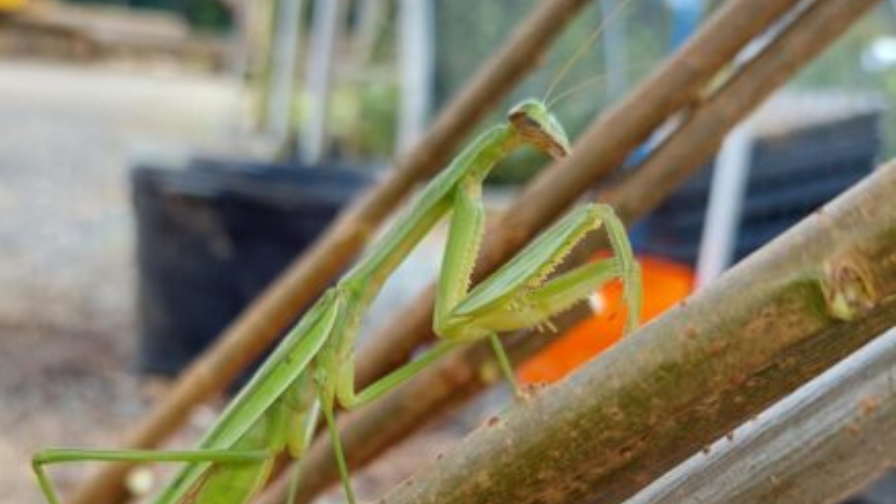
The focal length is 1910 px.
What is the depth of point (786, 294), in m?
0.607
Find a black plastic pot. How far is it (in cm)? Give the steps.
Location: (221, 243)
Endpoints: (139, 317), (347, 166)
Size in the image = √((347 − 139)² + (317 − 166)²) = 257 px
Physical size ≈ 38.9 cm
Depth = focal length × physical size ÷ size in the image = 1910 × 38.9 ÷ 257 = 289.1 cm
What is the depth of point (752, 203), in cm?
239.2
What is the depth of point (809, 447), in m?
0.643
